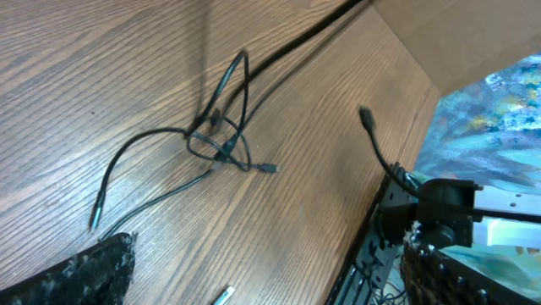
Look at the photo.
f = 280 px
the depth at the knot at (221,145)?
392 mm
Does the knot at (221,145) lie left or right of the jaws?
left
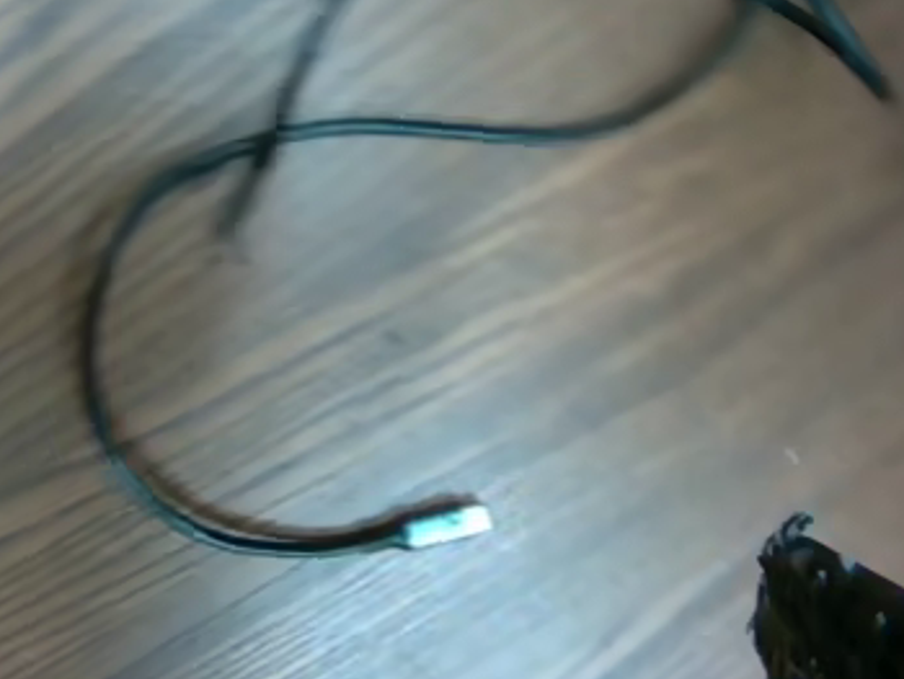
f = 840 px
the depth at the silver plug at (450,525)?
290 mm
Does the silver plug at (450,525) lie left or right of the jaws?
right
